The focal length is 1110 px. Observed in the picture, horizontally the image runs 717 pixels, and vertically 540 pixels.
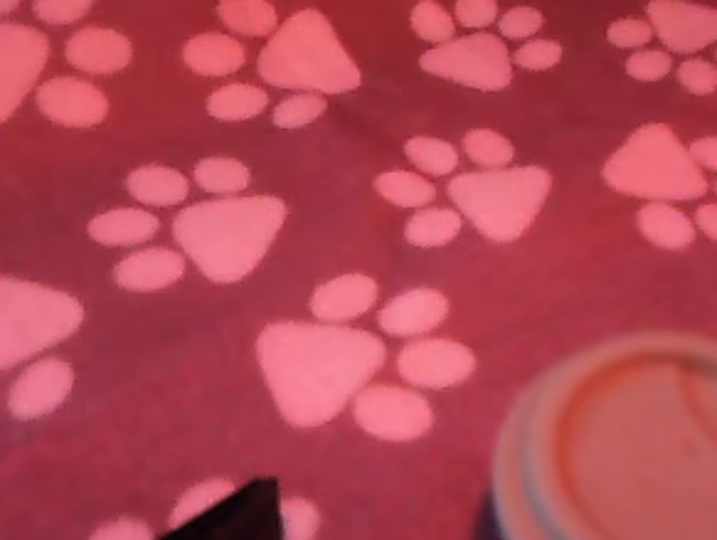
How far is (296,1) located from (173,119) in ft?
0.123

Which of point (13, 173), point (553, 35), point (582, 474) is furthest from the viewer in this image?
point (553, 35)

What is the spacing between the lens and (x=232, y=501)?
124 mm

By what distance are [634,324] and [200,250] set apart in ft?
0.238

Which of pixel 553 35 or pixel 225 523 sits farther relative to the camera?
pixel 553 35

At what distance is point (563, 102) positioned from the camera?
8.43 inches

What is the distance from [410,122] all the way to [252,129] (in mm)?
29

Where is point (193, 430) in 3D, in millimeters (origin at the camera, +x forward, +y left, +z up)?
(165, 23, -23)

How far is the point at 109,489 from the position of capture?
158 mm

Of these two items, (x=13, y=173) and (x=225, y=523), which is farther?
(x=13, y=173)

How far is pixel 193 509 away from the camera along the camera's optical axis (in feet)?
0.510

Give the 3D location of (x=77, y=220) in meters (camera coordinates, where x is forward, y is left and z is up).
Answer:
(0.195, 0.047, 0.008)

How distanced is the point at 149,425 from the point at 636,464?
0.080 meters

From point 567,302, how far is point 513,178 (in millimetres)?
31

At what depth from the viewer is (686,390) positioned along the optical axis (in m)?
0.115

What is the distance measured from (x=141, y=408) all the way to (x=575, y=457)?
7.7cm

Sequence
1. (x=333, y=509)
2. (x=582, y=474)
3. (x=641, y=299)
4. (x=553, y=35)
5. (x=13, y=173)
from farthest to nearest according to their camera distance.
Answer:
1. (x=553, y=35)
2. (x=13, y=173)
3. (x=641, y=299)
4. (x=333, y=509)
5. (x=582, y=474)

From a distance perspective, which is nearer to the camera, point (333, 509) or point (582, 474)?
point (582, 474)

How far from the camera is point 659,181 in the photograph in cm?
19.8

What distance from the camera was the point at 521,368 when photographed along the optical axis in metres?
0.170

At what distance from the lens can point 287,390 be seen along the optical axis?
0.554 ft

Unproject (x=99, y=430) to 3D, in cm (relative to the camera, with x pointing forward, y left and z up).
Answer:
(16.5, 3.6, -2.3)

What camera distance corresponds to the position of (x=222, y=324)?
17.8 cm
